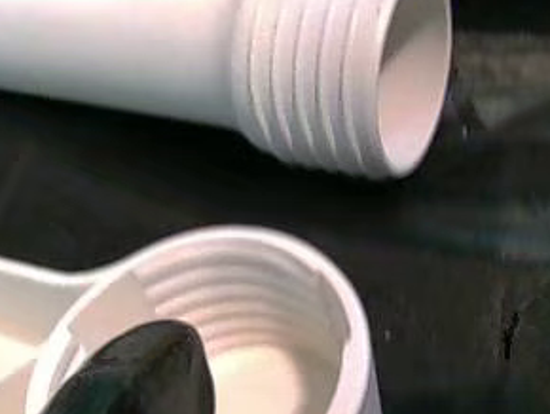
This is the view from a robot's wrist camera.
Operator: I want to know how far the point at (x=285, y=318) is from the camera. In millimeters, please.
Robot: ~141 millimeters
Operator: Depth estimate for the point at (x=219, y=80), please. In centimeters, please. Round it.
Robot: ~17 centimeters
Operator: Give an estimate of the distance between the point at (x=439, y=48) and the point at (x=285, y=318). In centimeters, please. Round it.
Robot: ~7 centimeters
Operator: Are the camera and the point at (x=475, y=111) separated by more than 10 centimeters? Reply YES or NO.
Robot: YES
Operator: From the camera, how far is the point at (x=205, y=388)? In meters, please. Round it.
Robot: ~0.10 meters
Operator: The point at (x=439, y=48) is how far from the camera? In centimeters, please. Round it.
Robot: ~18 centimeters
